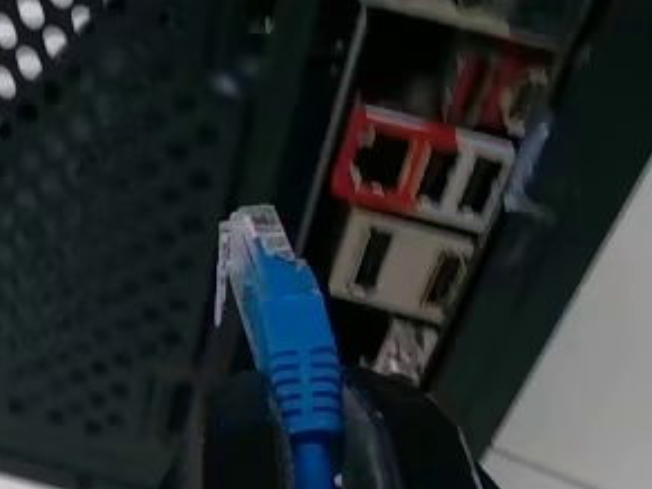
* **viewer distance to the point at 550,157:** 171 mm.
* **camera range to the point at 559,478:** 283 mm.
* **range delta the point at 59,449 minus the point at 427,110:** 55 mm.
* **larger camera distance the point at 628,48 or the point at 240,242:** The point at 628,48.
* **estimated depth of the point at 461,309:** 195 mm.
